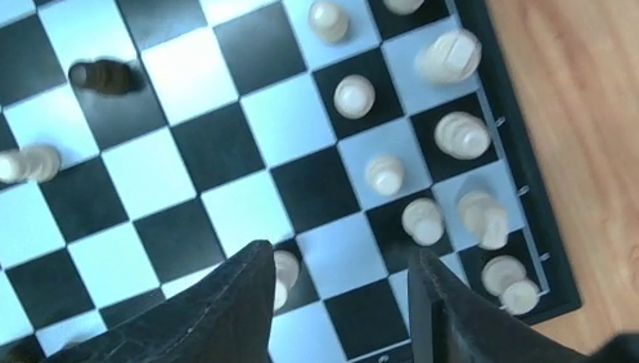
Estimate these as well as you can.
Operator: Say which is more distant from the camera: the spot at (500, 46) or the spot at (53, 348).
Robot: the spot at (53, 348)
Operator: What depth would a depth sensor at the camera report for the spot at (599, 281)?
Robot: roughly 25.3 cm
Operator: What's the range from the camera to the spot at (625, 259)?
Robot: roughly 25.1 cm
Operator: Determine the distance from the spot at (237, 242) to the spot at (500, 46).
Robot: roughly 14.0 cm
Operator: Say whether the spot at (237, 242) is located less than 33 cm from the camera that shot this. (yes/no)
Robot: yes
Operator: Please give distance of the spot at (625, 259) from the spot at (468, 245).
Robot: roughly 8.1 cm
